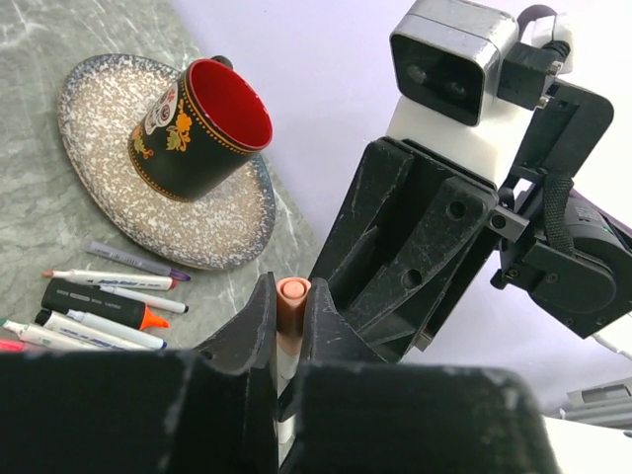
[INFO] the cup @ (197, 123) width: 9.5 centimetres.
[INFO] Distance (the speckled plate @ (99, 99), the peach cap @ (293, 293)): 38.5 centimetres.
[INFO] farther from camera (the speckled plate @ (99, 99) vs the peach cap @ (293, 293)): The speckled plate.
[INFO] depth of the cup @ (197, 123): 34.3 centimetres.
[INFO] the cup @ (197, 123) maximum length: 14.9 centimetres.
